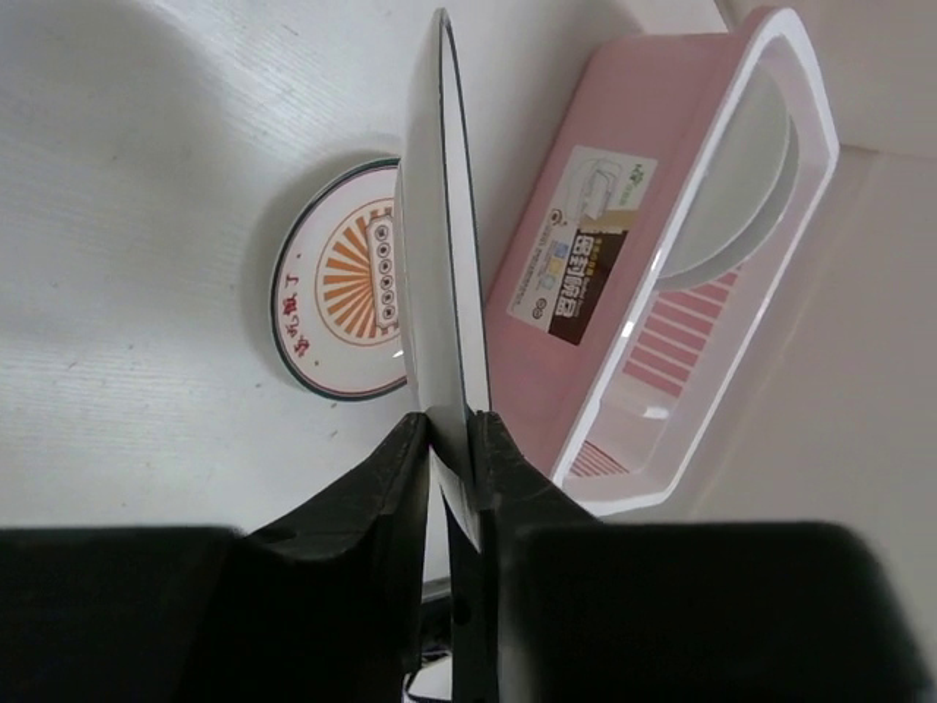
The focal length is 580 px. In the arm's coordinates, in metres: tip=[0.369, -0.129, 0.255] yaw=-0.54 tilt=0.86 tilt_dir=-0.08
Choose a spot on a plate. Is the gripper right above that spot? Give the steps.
Plate: pixel (333, 296)
Spot straight below the gripper: (127, 226)
Offset right in the image ≈ 0.110 m
Offset up in the image ≈ -0.076 m
Image right, in the arm's axes = (cos(yaw), sin(yaw)) = (cos(-0.54), sin(-0.54)) = (0.858, -0.514)
Image up, in the arm's axes = (-sin(yaw), cos(yaw)) = (0.514, 0.858)
Move = offset right × image right + offset up × image up = 0.110 × (0.858, -0.514) + (-0.076) × (0.514, 0.858) = (0.055, -0.122) m
New position = tip + move = (0.369, -0.129) + (0.055, -0.122) = (0.424, -0.251) m
Distance to move = √(0.055² + (-0.122)²) = 0.134 m
Lined up (within 0.02 m)? 0.134 ≥ 0.02, so no
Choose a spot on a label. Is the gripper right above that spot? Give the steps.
Label: pixel (590, 218)
Spot straight below the gripper: (127, 226)
Offset right in the image ≈ 0.299 m
Offset up in the image ≈ -0.048 m
Image right, in the arm's axes = (cos(yaw), sin(yaw)) = (cos(-0.54), sin(-0.54)) = (0.858, -0.514)
Image up, in the arm's axes = (-sin(yaw), cos(yaw)) = (0.514, 0.858)
Move = offset right × image right + offset up × image up = 0.299 × (0.858, -0.514) + (-0.048) × (0.514, 0.858) = (0.232, -0.195) m
New position = tip + move = (0.369, -0.129) + (0.232, -0.195) = (0.601, -0.324) m
Distance to move = √(0.232² + (-0.195)²) = 0.303 m
Lined up (within 0.02 m)? 0.303 ≥ 0.02, so no
